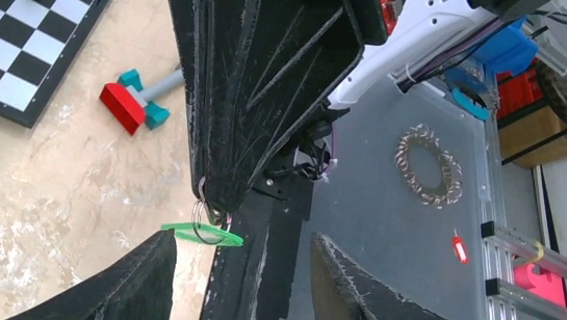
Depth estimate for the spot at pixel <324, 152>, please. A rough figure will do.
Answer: 27 inches
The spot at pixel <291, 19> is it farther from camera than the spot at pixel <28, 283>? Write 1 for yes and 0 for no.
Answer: 0
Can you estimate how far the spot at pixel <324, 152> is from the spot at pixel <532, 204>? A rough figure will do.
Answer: 94 inches
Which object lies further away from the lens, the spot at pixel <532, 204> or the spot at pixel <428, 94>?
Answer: the spot at pixel <532, 204>
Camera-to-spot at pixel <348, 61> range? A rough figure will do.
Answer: 7 inches
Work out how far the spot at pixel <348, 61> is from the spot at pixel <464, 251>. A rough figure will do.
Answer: 29 inches
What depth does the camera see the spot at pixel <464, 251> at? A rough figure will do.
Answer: 32 inches
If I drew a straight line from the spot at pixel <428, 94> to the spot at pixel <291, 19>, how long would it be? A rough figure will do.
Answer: 34 inches
